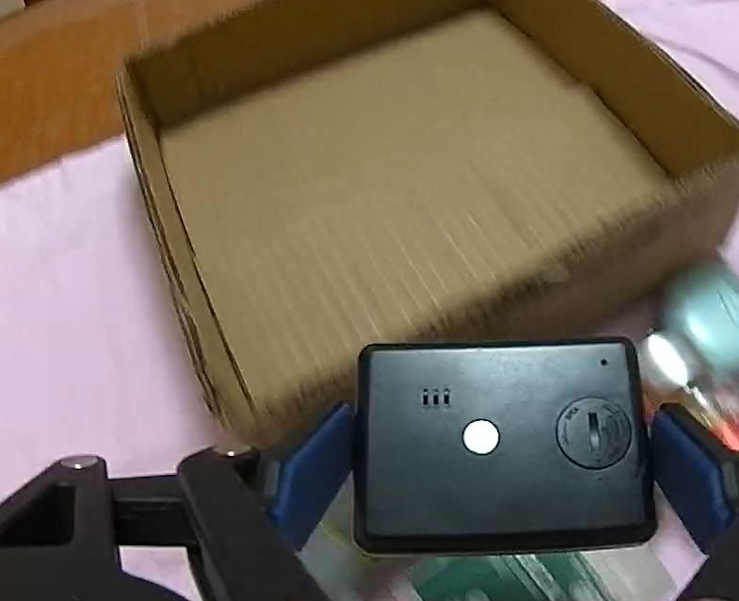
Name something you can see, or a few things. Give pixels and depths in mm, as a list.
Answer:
- teal lid (711, 318): 288 mm
- pink cloth (12, 293): 373 mm
- open cardboard box (711, 180): 259 mm

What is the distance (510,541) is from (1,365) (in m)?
0.31

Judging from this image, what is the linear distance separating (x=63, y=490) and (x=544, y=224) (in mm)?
283

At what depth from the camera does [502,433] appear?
0.479 ft

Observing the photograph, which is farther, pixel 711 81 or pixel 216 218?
pixel 711 81

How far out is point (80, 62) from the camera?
0.49m

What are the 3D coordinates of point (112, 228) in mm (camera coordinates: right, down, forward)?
(-151, -39, 389)

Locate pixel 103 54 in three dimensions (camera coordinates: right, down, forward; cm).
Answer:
(-21.4, -18.3, 49.5)

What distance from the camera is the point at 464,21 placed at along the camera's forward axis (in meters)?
0.44

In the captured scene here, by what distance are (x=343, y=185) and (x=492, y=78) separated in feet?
0.39

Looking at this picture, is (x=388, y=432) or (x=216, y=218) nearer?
(x=388, y=432)

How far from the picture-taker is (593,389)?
5.80 inches

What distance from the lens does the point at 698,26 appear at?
1.403 feet

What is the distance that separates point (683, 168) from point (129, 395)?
0.30 m

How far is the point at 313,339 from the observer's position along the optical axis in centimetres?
31.9

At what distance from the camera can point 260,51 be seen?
40.6 cm

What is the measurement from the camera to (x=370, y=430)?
0.496 feet

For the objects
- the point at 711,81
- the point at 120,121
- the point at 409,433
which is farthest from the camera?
the point at 120,121
